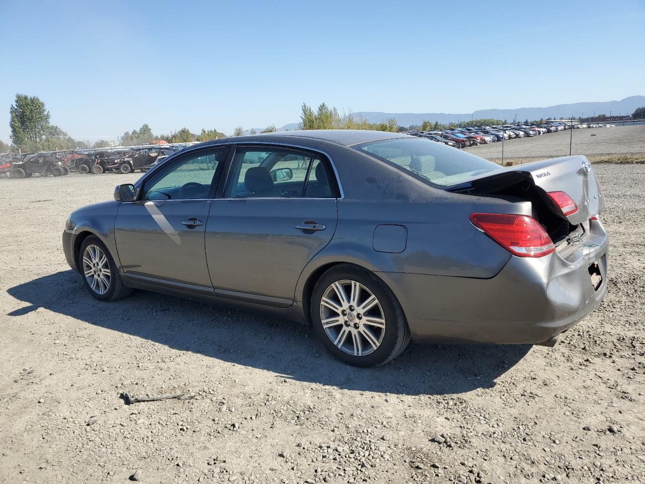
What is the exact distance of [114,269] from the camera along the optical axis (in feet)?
17.4

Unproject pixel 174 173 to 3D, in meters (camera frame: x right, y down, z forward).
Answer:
(-1.42, -0.65, 4.91)

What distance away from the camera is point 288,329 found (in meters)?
4.50

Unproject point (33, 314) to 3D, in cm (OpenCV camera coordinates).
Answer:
(-296, 75, 525)

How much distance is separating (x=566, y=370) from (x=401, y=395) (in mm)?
1175

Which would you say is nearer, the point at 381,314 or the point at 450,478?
the point at 450,478

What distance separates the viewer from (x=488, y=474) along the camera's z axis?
98.1 inches

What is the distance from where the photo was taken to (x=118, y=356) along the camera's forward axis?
13.6ft

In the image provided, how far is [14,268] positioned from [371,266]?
601 centimetres

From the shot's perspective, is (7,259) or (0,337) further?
(7,259)

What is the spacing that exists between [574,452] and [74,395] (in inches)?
123

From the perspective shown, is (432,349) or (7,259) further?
(7,259)

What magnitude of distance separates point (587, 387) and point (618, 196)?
9281 millimetres

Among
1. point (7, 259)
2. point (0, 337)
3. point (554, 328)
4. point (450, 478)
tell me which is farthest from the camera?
point (7, 259)

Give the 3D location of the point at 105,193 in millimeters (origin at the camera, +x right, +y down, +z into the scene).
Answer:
(-7842, -1740, 18516)

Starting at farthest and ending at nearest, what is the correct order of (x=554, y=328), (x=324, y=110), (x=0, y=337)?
(x=324, y=110) → (x=0, y=337) → (x=554, y=328)

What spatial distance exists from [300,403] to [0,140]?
73.0 metres

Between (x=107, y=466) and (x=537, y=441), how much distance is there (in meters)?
2.29

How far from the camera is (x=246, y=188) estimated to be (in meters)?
4.24

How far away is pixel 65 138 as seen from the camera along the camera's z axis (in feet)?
247

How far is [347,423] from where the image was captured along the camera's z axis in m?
3.01

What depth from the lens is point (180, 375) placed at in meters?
3.75

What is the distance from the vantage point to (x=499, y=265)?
299 centimetres
